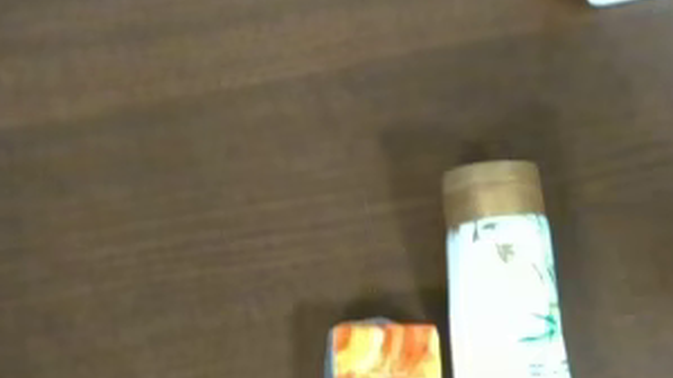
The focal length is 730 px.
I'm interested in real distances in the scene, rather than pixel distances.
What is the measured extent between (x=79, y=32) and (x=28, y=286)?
0.479 ft

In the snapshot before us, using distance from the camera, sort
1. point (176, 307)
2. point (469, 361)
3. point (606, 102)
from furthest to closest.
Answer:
1. point (606, 102)
2. point (176, 307)
3. point (469, 361)

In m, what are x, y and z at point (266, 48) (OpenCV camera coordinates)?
(-0.039, -0.079, 0.417)

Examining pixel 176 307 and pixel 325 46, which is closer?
pixel 176 307

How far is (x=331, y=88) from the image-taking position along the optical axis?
409 millimetres

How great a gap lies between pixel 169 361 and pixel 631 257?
0.244 meters

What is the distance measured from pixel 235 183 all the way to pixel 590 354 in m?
0.205

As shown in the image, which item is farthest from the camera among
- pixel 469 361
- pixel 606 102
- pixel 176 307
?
pixel 606 102

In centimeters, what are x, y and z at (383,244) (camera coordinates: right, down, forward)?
(2.5, 2.9, 38.2)

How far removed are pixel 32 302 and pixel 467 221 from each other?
224 mm

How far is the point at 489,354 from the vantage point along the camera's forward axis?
0.326 meters

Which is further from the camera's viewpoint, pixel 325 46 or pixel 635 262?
pixel 325 46

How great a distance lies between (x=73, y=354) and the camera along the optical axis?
370 mm

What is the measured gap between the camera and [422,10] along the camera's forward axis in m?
0.422

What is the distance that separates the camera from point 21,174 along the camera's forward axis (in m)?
0.399

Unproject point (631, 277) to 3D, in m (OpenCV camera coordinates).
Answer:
(0.154, 0.046, 0.373)

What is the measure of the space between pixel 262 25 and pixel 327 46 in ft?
0.129

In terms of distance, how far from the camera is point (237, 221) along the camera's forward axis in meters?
0.388

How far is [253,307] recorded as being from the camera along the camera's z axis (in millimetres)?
374

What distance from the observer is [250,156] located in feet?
1.307

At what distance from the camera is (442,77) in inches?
16.10

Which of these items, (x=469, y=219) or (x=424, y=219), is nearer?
(x=469, y=219)

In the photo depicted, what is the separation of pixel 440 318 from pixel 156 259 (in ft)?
0.491
